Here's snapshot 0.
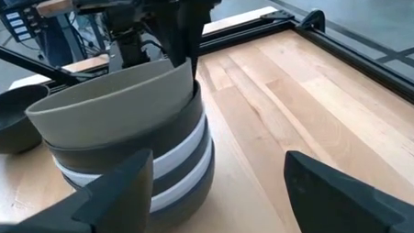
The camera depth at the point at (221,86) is 55.1 centimeters.
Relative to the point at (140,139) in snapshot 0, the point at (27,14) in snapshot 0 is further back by 146.1 centimeters.
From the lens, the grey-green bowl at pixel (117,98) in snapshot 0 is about 20.5 centimeters away.
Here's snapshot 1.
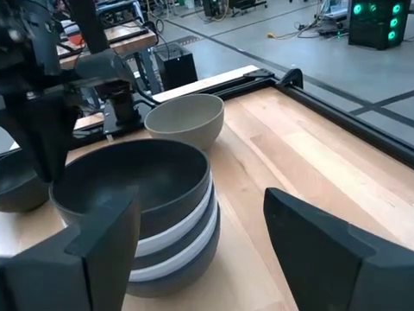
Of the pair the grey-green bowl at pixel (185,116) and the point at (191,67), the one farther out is the point at (191,67).
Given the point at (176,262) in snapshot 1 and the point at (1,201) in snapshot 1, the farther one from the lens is the point at (1,201) in snapshot 1.
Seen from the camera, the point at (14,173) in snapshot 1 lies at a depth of 50.9 centimeters.
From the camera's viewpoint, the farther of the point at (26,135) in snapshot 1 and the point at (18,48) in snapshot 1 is the point at (26,135) in snapshot 1.
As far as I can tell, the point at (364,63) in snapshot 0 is 49.4 centimeters from the camera.
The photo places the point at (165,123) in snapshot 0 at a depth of 23.0 centimeters.
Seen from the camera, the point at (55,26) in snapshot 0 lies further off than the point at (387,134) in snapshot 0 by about 144.4 centimeters.
